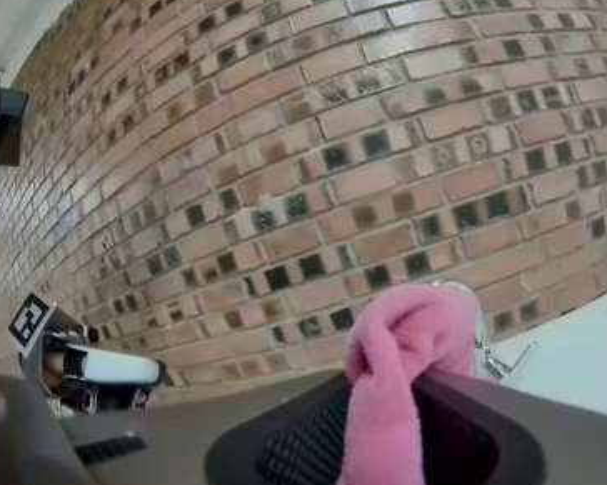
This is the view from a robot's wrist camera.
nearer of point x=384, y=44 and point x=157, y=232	point x=384, y=44
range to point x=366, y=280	47.2 cm
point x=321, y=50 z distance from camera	42.8 cm
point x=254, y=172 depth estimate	50.4 cm
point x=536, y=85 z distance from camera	30.7 cm
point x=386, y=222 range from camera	44.3 cm
